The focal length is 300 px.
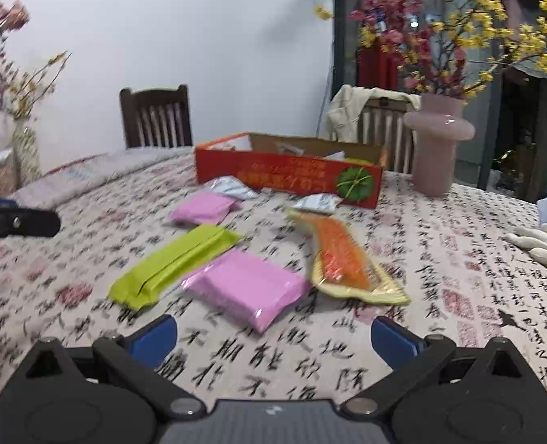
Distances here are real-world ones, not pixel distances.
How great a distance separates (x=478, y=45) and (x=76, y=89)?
1.062 meters

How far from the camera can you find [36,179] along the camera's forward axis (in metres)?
0.564

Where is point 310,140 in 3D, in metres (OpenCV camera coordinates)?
(0.081, -0.180, 0.642)

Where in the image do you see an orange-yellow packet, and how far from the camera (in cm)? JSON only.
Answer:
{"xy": [345, 257], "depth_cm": 27.6}

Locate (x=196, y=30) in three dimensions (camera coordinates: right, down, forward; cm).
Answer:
(-38.2, -97.8, 126.0)

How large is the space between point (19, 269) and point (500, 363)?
1.396 feet

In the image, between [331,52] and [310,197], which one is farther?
[331,52]

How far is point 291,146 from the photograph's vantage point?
0.612 meters

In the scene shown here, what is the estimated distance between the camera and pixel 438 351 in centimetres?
7.3

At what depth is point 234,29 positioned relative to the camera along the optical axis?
5.181 ft

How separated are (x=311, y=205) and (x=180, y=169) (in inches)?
14.09

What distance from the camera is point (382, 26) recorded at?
449 millimetres

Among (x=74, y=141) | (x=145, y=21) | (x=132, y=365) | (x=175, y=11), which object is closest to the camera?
(x=132, y=365)

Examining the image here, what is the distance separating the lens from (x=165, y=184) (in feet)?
1.754

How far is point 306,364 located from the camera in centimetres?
17.9

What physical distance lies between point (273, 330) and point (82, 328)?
15.5 cm

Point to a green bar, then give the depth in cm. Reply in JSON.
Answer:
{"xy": [175, 263], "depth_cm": 25.4}

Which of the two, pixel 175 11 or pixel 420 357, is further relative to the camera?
pixel 175 11

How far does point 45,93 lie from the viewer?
0.559 meters
